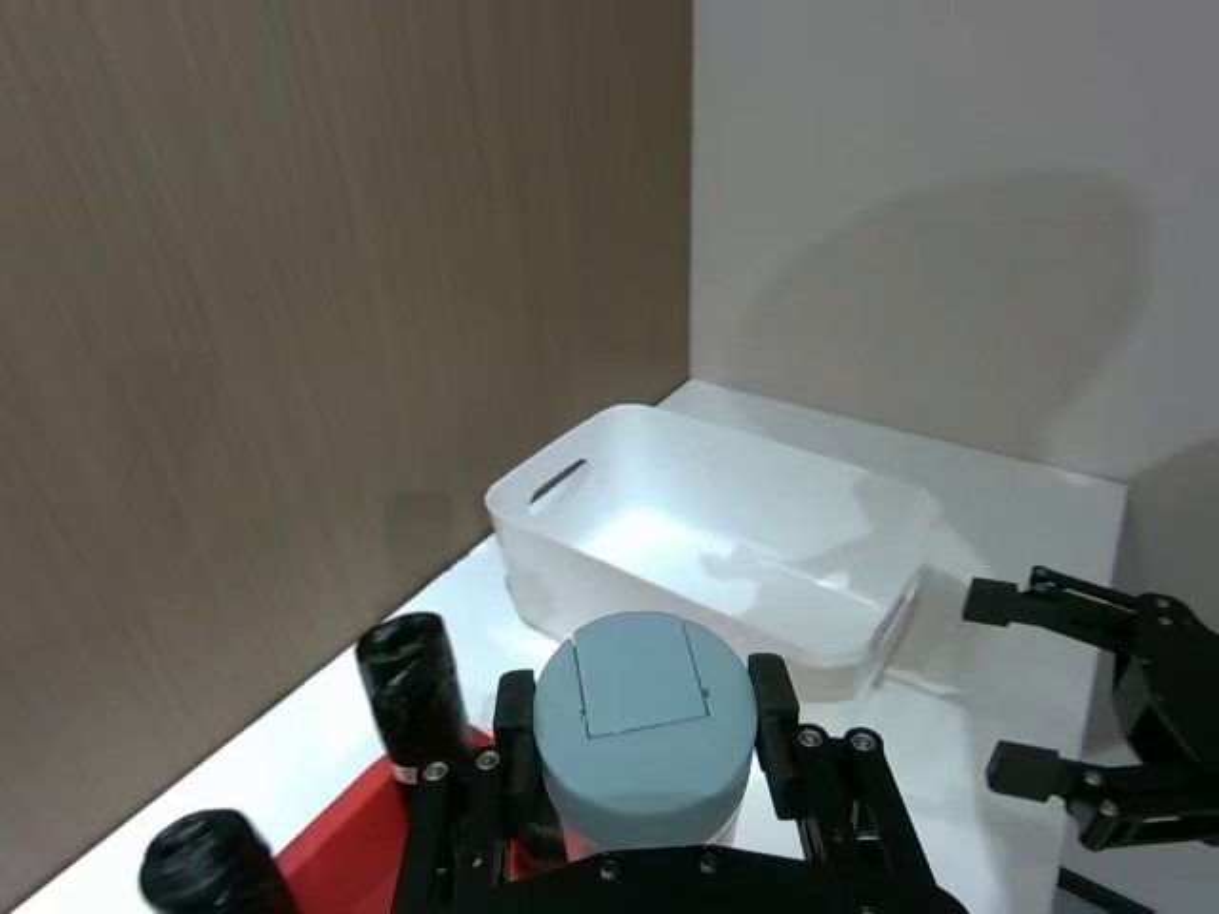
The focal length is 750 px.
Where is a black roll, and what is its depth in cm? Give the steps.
Position in the image: (210, 865)
Edges: (143, 861), (273, 861)
Span in pixels = 273 - 143 = 130 px
Actual span ≈ 4.9 cm
Distance from the camera = focal length * actual span / span in pixels = 750 * 4.9 / 130 = 28.3 cm
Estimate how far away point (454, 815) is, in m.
0.156
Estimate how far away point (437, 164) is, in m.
0.552
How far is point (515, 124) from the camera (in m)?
0.606
